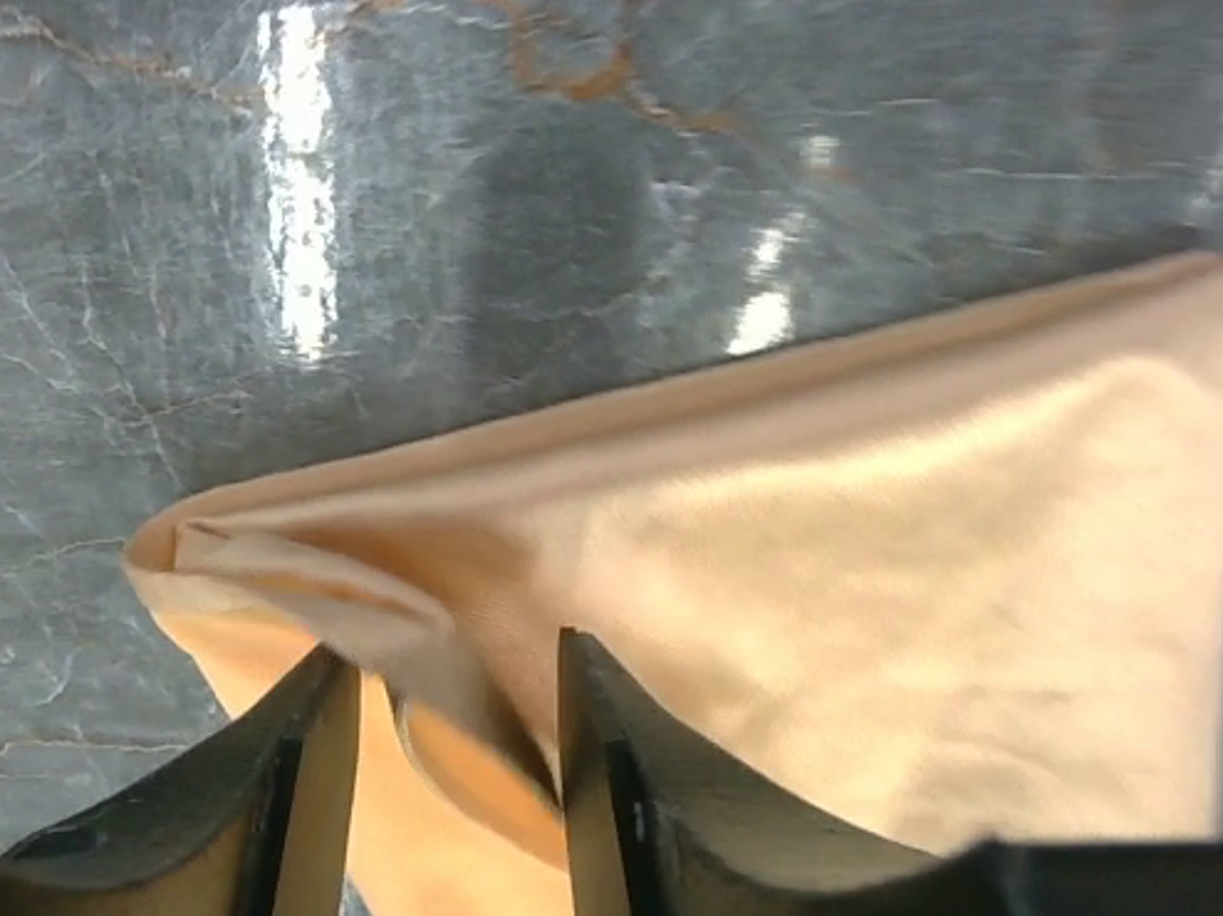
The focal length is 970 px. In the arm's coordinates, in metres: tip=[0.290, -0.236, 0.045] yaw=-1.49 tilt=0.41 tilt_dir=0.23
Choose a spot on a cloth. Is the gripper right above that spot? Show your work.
Cloth: pixel (917, 560)
Going straight down, the gripper lands at: (466, 583)
Error right in the picture: about 0.076 m
Error up in the picture: about 0.008 m
Picture right, in the arm's axes = (cos(yaw), sin(yaw)) = (cos(-1.49), sin(-1.49)) = (0.081, -0.997)
Picture up, in the arm's axes = (-sin(yaw), cos(yaw)) = (0.997, 0.081)
Move = error right * picture right + error up * picture up = 0.076 * (0.081, -0.997) + 0.008 * (0.997, 0.081) = (0.014, -0.075) m
Goal = tip + move = (0.290, -0.236) + (0.014, -0.075) = (0.304, -0.311) m
Distance to move = sqrt(0.014^2 + (-0.075)^2) = 0.076 m
Lined up (within 0.02 m)? 0.076 >= 0.02, so no
